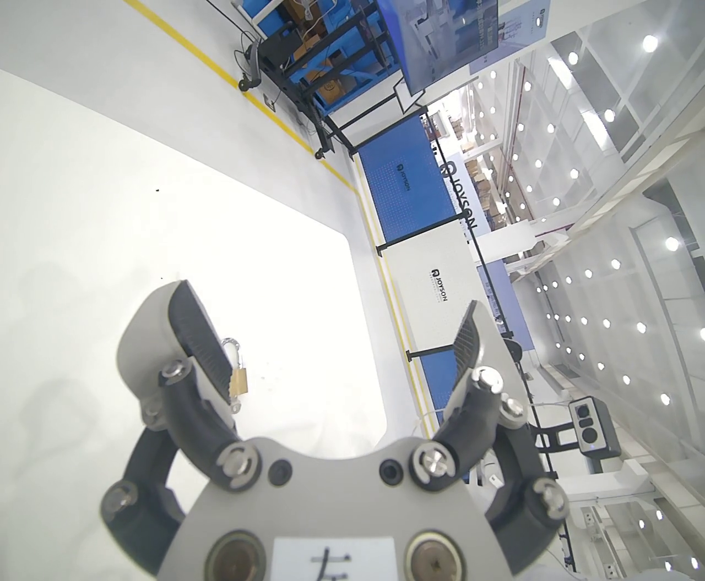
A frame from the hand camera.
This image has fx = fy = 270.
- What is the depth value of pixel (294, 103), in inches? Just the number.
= 96.7
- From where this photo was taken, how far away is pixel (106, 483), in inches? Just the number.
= 8.4
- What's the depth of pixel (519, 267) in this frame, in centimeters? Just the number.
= 853.5
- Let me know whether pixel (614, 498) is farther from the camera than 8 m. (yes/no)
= no
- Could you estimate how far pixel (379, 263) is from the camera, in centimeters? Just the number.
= 343.5
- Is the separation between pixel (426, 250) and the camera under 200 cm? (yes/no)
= no
